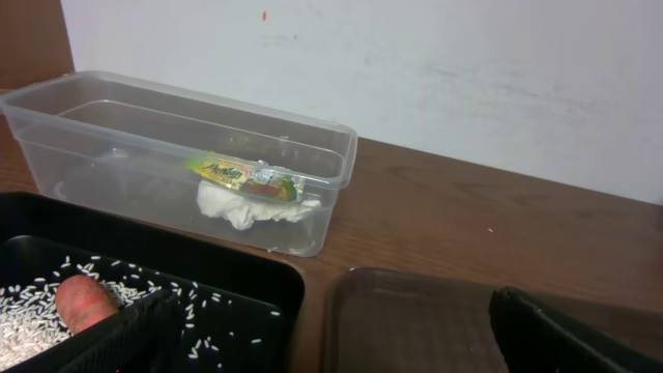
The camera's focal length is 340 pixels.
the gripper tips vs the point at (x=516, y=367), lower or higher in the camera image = higher
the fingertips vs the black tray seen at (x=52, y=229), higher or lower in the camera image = lower
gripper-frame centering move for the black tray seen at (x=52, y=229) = 23.9 cm to the left, 8.4 cm down
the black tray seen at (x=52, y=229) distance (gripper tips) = 30.3 cm
